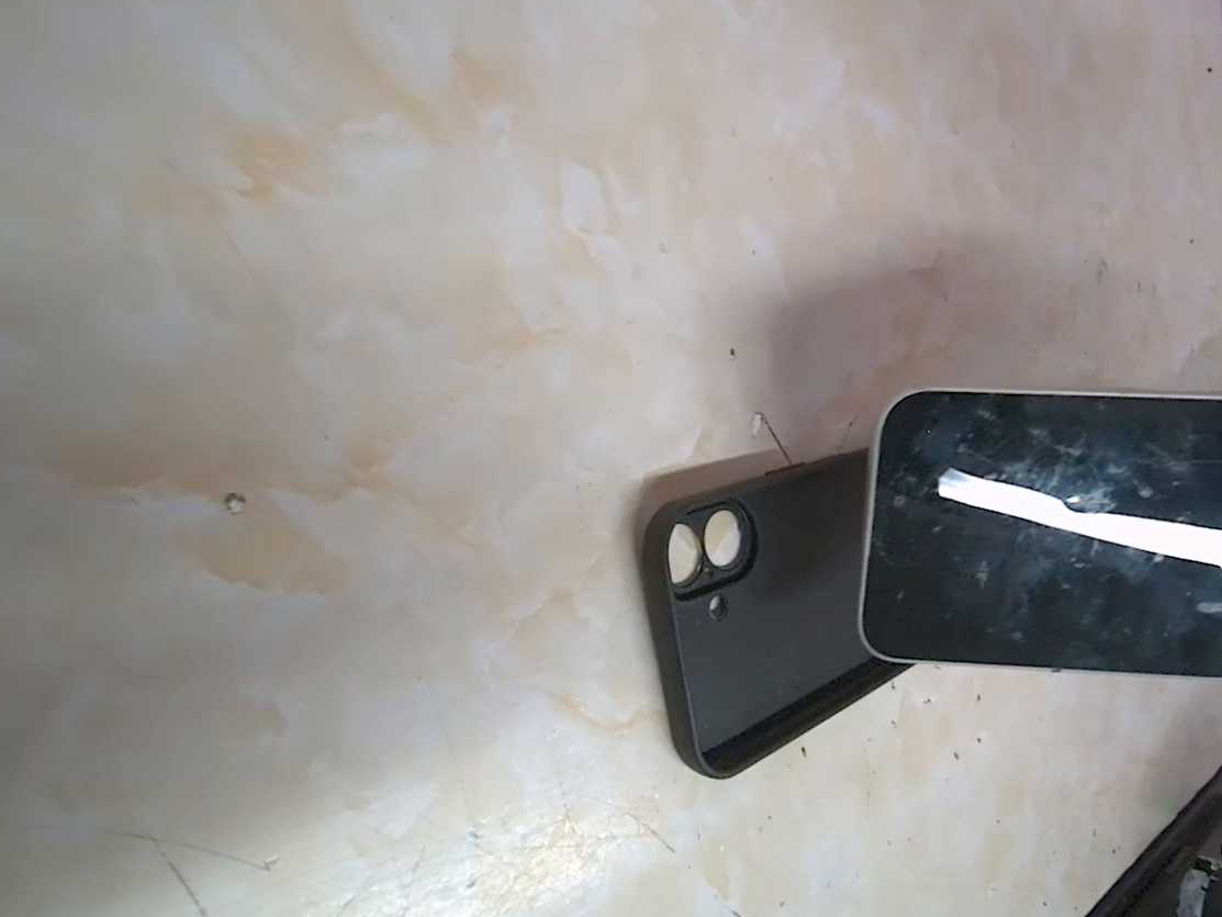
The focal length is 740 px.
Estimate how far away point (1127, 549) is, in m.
0.19
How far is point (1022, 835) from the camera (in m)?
0.32
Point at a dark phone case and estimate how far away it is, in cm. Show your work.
Position in the image: (758, 671)
Edge pixels: (748, 481), (796, 737)
Size in the image = √((796 − 748)² + (737 − 481)²) = 260 px
Real size ≈ 7.5 cm
Distance = focal length × real size / size in the image = 740 × 7.5 / 260 = 21.3 cm
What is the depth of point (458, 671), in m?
0.17
